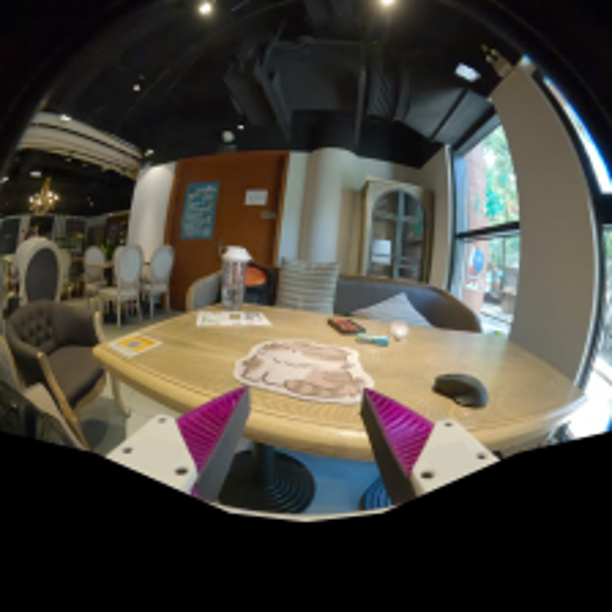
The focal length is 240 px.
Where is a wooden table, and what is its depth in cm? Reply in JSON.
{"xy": [165, 359], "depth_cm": 39.4}
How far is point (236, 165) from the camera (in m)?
2.91
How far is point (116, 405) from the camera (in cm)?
104.9
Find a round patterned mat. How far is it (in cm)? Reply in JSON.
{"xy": [301, 370], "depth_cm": 43.2}
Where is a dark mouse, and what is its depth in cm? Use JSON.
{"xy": [460, 392], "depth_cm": 32.9}
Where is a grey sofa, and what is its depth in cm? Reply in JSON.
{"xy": [383, 293], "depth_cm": 172.7}
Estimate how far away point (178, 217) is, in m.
3.17
